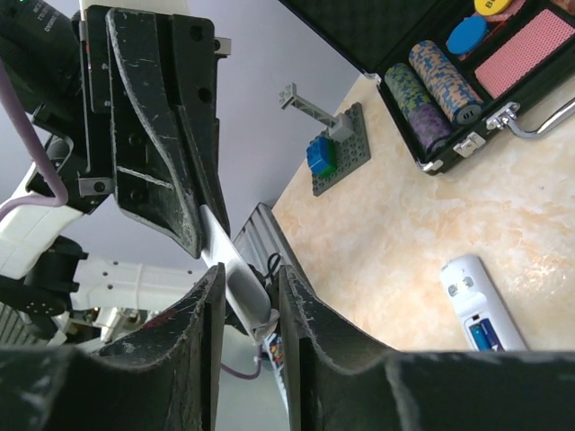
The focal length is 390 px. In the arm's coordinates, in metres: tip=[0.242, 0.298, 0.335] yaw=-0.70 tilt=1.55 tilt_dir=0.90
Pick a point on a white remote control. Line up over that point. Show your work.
White remote control: pixel (490, 331)
Spot straight below the gripper: (252, 271)
Error right in the image ≈ -0.047 m (measured parallel to the ground, though from here the point appears right of the landing spot)
Error up in the image ≈ 0.062 m (measured parallel to the ground, though from here the point appears below the landing spot)
Image right, in the arm's axes = (cos(yaw), sin(yaw)) = (cos(-0.70), sin(-0.70)) = (0.765, -0.644)
Image up, in the arm's axes = (-sin(yaw), cos(yaw)) = (0.644, 0.765)
Move = error right * image right + error up * image up = -0.047 * (0.765, -0.644) + 0.062 * (0.644, 0.765) = (0.004, 0.078) m
Target = tip + move = (0.242, 0.298) + (0.004, 0.078) = (0.246, 0.376) m
Length of the move = sqrt(0.004^2 + 0.078^2) = 0.078 m
Lined up to begin with (within 0.02 m)? 0.078 >= 0.02, so no
